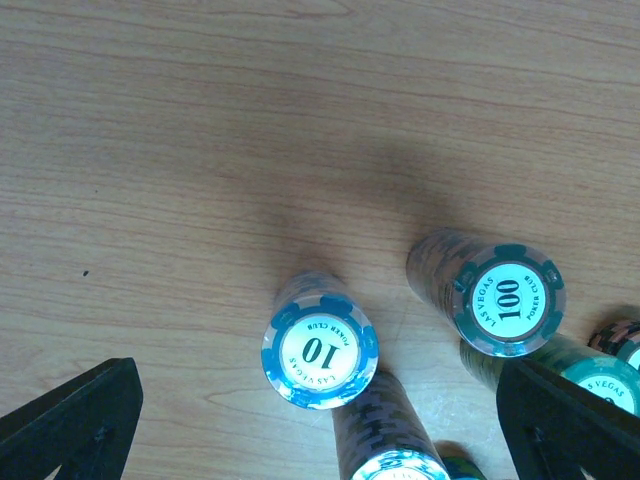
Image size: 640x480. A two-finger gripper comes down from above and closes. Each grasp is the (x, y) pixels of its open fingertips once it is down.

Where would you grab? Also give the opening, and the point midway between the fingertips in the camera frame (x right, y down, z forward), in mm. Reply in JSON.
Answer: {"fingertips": [[244, 336], [393, 317]], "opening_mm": 62, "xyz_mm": [1, 35, 161]}

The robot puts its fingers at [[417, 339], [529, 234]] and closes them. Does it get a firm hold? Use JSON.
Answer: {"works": true}

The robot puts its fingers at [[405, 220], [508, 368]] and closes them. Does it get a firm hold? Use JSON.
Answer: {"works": true}

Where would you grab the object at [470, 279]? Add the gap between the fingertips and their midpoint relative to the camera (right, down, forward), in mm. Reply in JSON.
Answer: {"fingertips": [[441, 354], [502, 216]], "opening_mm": 62, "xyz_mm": [64, 18, 162]}

